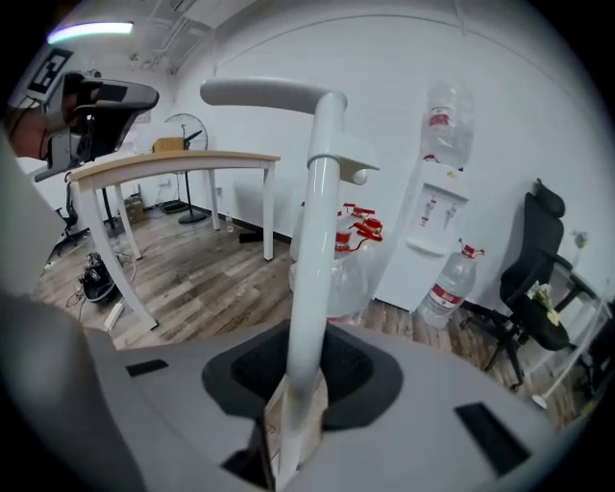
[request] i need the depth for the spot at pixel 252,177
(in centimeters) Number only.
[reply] 129.7
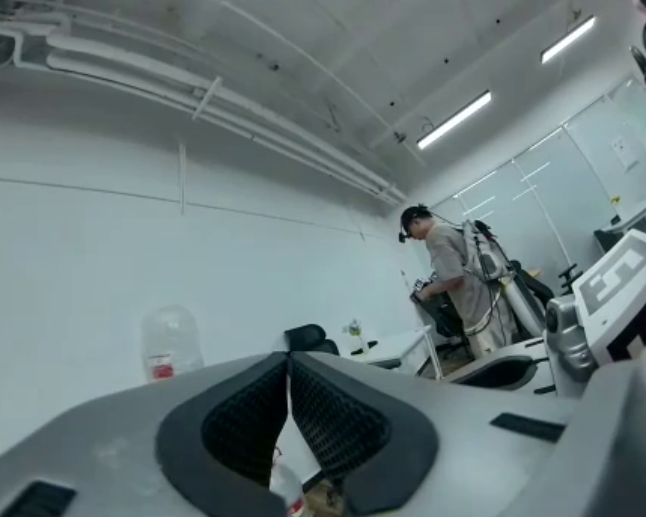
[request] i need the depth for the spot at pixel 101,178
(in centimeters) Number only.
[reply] 93.5
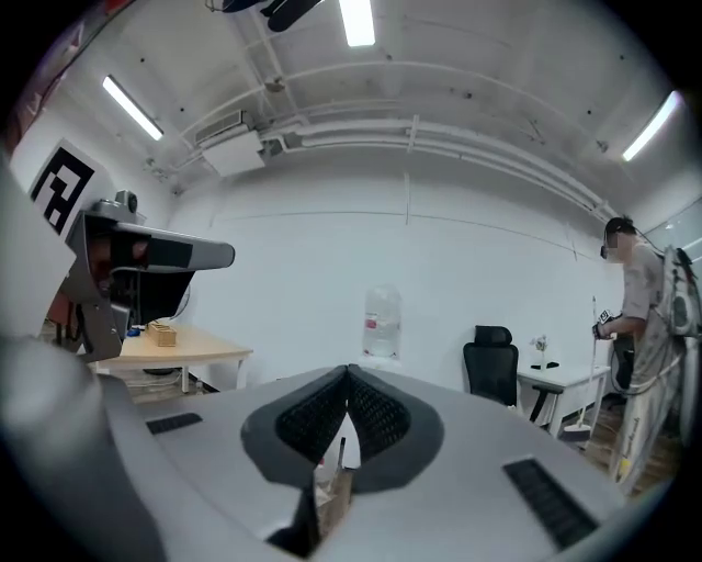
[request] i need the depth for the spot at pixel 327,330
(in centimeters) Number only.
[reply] 132.3
